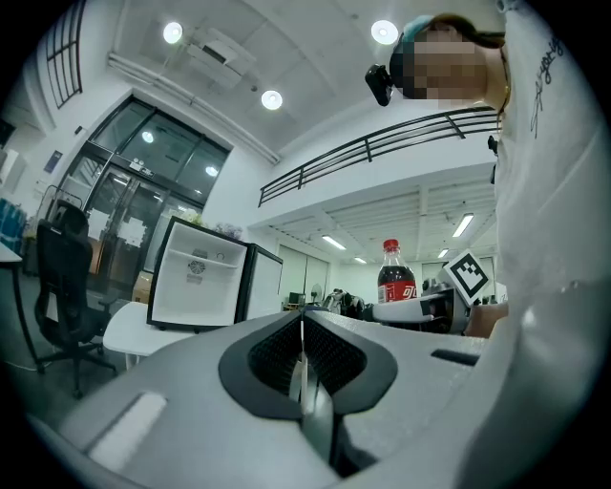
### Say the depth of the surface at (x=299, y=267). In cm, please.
538cm.

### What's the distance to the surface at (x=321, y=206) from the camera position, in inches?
100in.

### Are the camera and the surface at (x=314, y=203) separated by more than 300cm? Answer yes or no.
No.

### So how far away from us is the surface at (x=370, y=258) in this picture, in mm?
5491mm.

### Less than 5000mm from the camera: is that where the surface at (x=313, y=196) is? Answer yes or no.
Yes.

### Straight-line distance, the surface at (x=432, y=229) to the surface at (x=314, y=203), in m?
2.86m.

